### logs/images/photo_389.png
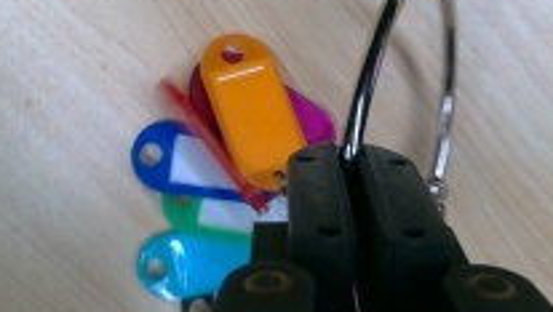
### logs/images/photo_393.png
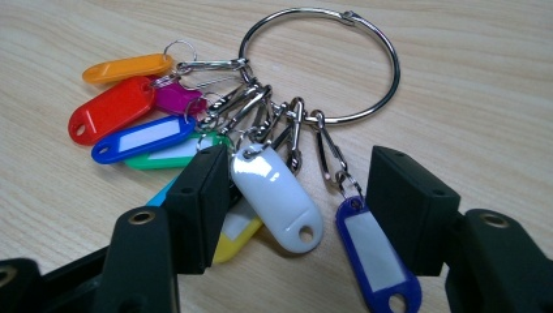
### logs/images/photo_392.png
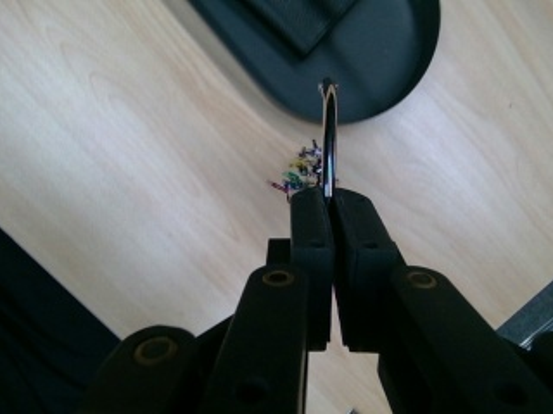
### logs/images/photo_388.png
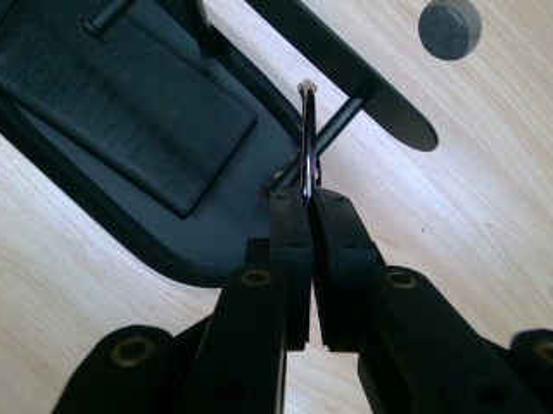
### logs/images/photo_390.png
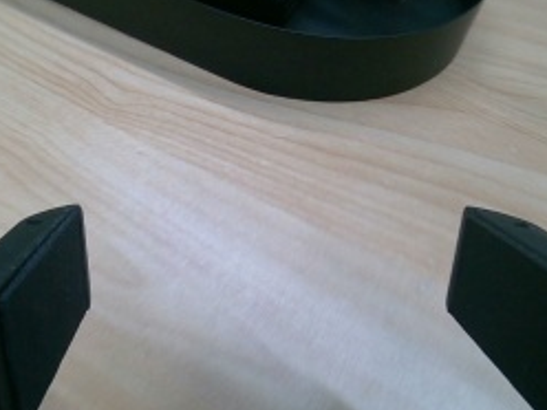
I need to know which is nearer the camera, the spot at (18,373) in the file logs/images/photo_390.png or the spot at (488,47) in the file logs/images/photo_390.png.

The spot at (18,373) in the file logs/images/photo_390.png

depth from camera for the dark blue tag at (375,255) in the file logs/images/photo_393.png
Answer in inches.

4 inches

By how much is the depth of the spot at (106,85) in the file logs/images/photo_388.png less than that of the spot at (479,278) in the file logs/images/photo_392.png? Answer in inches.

2 inches

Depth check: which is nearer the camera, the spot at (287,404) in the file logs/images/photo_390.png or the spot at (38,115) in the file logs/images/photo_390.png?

The spot at (287,404) in the file logs/images/photo_390.png

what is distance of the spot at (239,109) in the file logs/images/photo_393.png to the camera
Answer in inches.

5 inches

